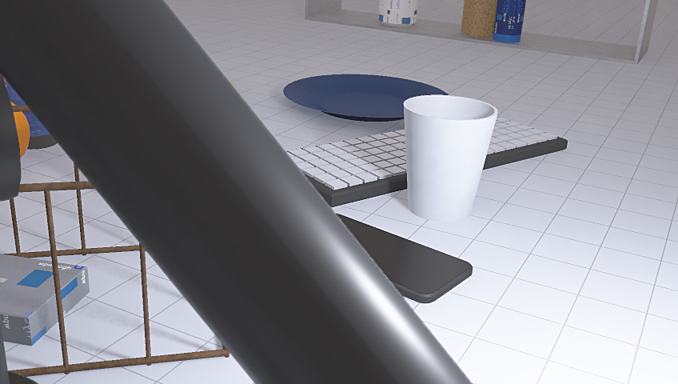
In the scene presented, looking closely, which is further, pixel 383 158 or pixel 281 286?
pixel 383 158

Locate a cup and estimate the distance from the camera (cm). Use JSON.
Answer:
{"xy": [445, 154], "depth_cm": 65.3}

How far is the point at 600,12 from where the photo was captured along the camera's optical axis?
2.100 meters

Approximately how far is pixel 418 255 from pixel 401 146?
0.842 ft

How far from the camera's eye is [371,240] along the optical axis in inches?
24.56

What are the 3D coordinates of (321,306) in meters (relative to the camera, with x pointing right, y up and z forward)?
(-0.005, -0.031, 0.202)

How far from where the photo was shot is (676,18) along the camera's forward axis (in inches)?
81.42

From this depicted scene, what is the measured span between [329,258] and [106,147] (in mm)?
68

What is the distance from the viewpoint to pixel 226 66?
1.244 metres

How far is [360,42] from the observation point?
59.21 inches

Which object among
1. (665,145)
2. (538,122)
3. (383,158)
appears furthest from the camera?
(538,122)

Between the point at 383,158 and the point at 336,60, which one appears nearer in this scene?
the point at 383,158

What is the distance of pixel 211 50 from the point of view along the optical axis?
1.353 m

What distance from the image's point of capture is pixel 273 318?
20.1cm

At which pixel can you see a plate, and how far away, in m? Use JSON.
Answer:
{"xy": [357, 95], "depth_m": 1.087}

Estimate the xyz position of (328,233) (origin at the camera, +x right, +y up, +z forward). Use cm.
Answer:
(-0.3, -1.2, 21.1)

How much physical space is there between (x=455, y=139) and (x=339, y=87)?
1.594ft

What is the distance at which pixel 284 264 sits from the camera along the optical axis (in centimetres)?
20.1

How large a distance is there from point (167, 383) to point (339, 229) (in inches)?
10.71
